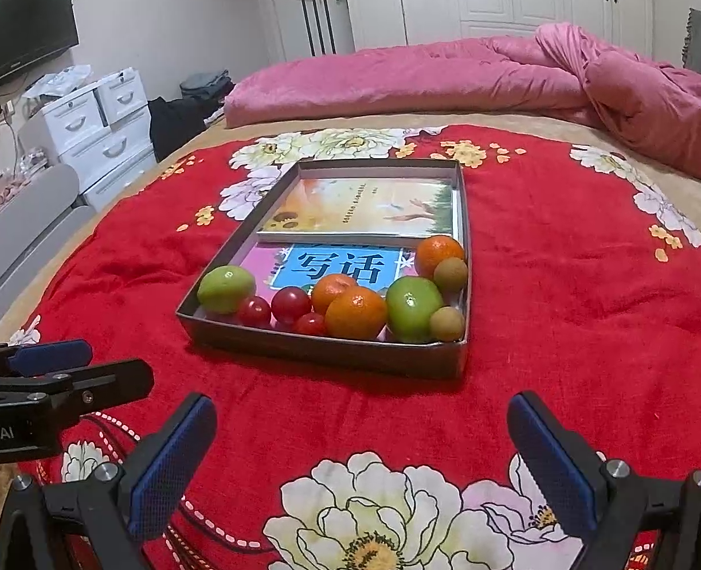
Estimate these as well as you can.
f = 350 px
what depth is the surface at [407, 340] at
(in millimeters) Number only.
227
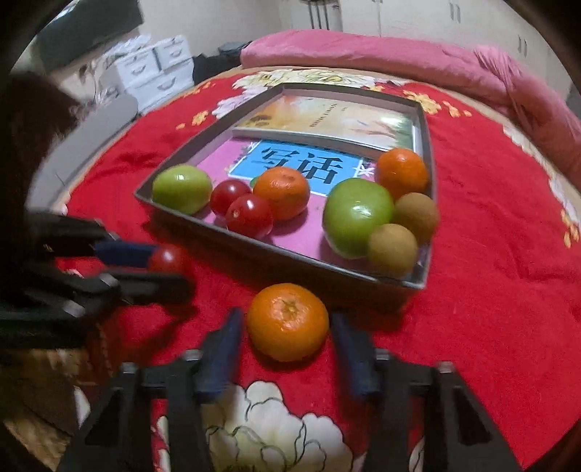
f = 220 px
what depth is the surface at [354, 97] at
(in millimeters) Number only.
264
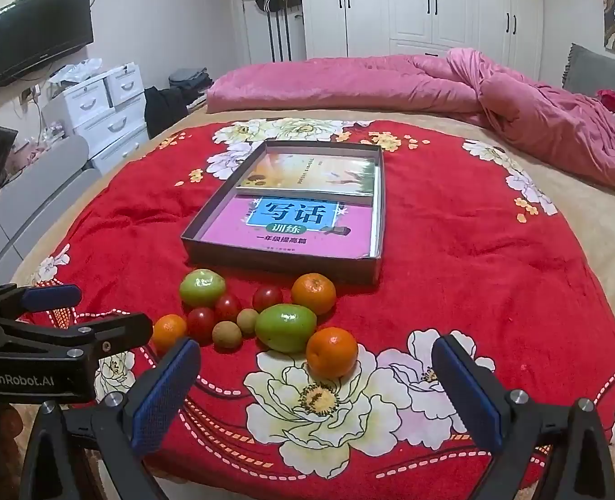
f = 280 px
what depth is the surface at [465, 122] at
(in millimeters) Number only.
694
